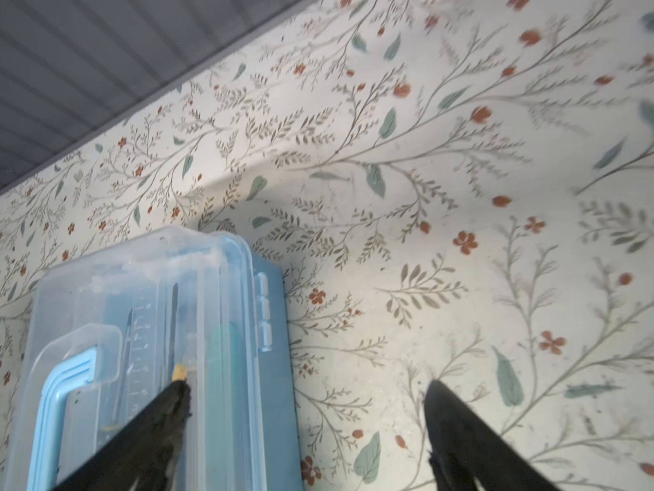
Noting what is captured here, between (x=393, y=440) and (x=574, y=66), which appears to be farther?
(x=574, y=66)

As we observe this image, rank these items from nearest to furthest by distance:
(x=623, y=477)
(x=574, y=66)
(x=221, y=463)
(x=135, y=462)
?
(x=135, y=462) < (x=221, y=463) < (x=623, y=477) < (x=574, y=66)

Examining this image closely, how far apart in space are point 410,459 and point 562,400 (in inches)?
4.04

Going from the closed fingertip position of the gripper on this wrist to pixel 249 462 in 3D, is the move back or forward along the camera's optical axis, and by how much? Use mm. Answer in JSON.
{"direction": "forward", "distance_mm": 56}

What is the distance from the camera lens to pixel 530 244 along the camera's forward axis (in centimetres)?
21.0

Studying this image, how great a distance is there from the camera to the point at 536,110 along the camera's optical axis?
229mm

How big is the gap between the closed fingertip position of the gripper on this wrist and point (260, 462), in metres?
0.09

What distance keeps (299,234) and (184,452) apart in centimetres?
17.6

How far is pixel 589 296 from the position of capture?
0.19 m

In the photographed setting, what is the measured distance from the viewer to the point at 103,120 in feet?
1.52

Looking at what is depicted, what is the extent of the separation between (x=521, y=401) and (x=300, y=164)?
0.25 meters

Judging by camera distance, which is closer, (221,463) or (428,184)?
(221,463)

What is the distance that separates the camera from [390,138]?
26.3cm

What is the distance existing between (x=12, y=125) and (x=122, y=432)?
0.65 meters

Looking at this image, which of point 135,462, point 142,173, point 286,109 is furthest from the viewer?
point 142,173

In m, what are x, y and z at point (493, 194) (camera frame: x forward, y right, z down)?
(0.225, 0.130, -0.037)

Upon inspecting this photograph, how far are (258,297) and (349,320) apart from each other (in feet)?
0.28

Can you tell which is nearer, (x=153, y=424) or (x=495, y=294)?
(x=153, y=424)

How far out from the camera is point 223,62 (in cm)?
36.7

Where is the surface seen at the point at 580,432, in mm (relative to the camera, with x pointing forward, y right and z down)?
(180, 152, 105)

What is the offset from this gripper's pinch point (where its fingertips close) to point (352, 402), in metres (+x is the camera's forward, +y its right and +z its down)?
(0.127, 0.027, 0.067)

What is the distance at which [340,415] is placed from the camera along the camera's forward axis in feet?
0.73

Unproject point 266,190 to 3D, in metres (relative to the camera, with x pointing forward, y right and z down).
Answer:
(0.295, -0.068, -0.057)

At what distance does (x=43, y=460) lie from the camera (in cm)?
15.2

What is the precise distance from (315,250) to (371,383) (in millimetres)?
114

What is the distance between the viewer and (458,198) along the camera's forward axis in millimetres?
232

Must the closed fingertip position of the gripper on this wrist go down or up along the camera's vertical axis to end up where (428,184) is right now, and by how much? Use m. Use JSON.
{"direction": "up", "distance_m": 0.098}
